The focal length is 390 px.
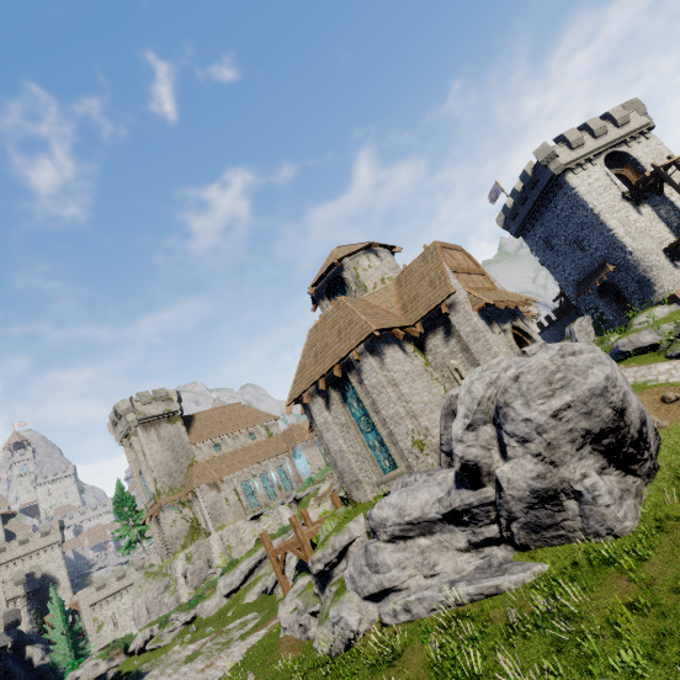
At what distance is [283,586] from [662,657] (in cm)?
1698

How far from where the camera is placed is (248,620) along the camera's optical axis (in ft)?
95.2

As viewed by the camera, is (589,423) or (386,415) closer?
(589,423)

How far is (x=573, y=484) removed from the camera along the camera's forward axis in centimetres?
1078

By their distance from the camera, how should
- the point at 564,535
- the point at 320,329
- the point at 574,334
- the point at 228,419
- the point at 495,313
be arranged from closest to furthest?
the point at 564,535
the point at 495,313
the point at 320,329
the point at 574,334
the point at 228,419

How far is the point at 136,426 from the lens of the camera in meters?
50.3

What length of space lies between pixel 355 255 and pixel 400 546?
49.0 feet

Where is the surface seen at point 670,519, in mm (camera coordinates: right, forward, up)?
(8492, 10262, -4629)

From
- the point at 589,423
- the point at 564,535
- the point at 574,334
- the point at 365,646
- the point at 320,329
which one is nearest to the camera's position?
the point at 589,423

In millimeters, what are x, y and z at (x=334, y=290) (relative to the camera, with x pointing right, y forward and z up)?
(-349, 23481, 2918)

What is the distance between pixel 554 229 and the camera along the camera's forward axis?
4019 cm

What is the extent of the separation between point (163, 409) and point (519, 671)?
52.6 metres

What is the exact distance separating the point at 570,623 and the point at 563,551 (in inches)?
101

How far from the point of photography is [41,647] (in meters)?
44.4

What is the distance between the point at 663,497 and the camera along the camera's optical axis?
10.8m

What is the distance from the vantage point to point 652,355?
1771cm

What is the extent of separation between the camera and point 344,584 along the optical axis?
1485 cm

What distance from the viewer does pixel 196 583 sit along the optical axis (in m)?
42.5

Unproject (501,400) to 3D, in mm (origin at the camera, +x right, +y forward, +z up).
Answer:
(4456, 10947, -1704)

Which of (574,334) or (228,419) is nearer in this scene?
(574,334)

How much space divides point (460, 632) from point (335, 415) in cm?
981

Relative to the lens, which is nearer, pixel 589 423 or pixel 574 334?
pixel 589 423

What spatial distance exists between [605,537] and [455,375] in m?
8.27
